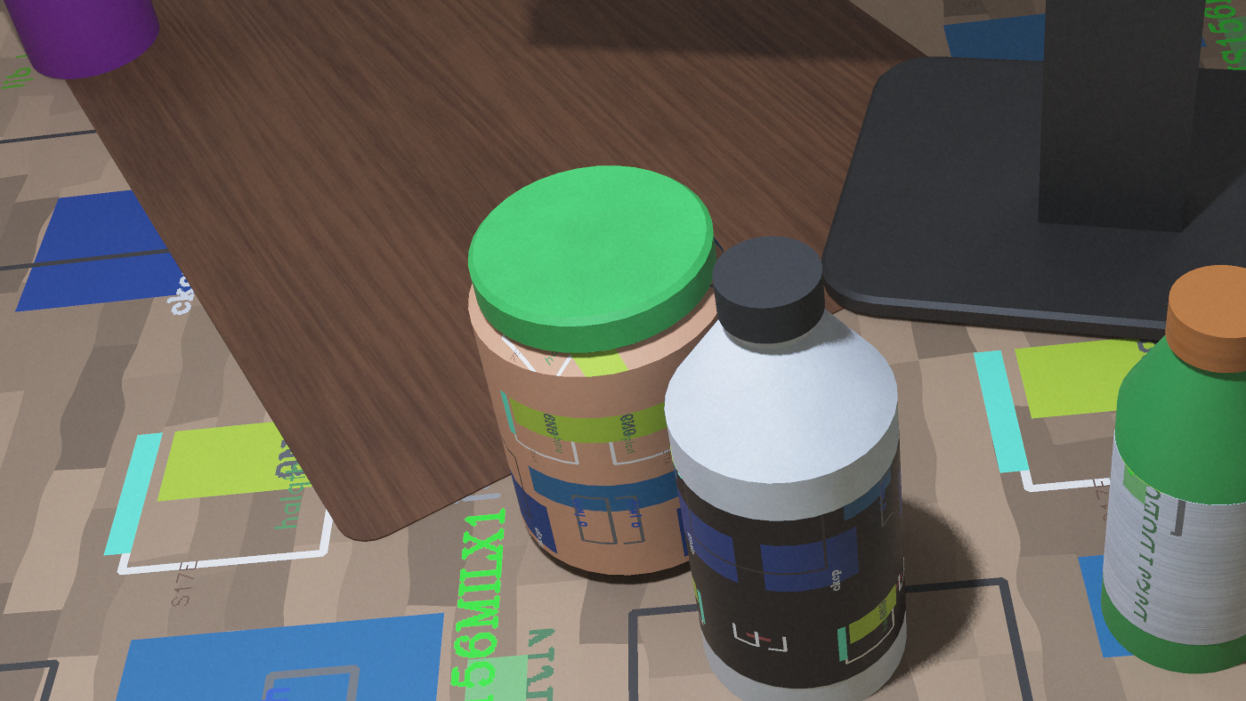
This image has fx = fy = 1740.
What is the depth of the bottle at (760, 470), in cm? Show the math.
Actual size ≈ 6.6 cm
Endpoints: (674, 474), (900, 464)
Apparent size = √((900 − 674)² + (474 − 464)²) = 226 px
Distance = focal length × actual size / apparent size = 1740 × 6.6 / 226 = 50.8 cm
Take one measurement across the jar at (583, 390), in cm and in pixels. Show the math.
Actual size ≈ 13.8 cm
Endpoints: (567, 563), (604, 166)
Apparent size = √((604 − 567)² + (563 − 166)²) = 399 px
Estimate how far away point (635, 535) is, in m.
0.584
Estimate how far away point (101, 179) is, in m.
0.830
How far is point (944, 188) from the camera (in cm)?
72.2
